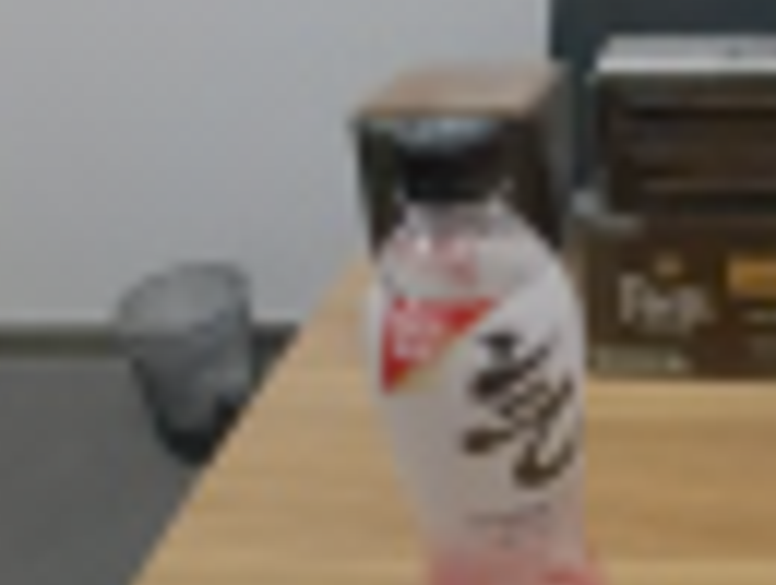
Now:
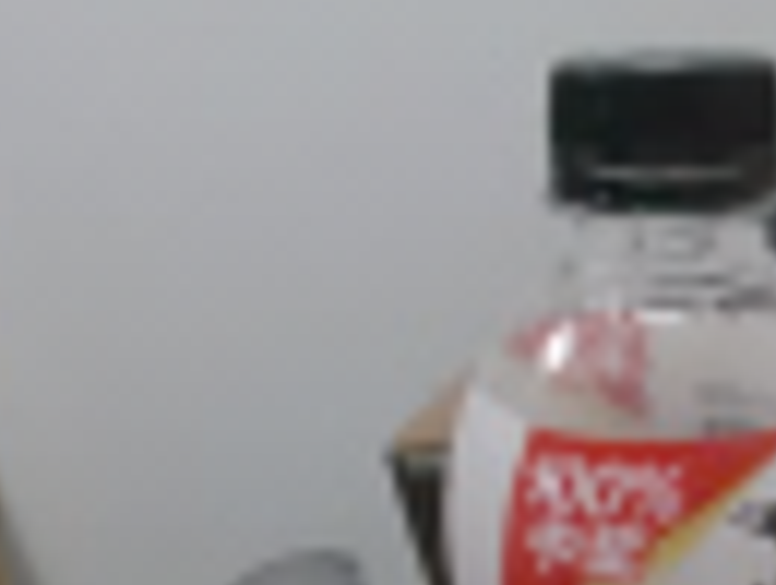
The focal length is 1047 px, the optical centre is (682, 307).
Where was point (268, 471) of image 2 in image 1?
[170, 187]
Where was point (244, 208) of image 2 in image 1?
out of view
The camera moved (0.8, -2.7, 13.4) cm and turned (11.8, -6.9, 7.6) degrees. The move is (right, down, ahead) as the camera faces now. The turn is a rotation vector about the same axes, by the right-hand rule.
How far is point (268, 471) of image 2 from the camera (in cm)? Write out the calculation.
Same point in image 1: (170, 187)
Lens distortion: too large to triangulate
Depth by eye ~ 182.4 cm
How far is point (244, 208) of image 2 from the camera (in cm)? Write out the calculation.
Same point in image 1: out of view, so can't triangulate
Depth by eye ~ 168.7 cm
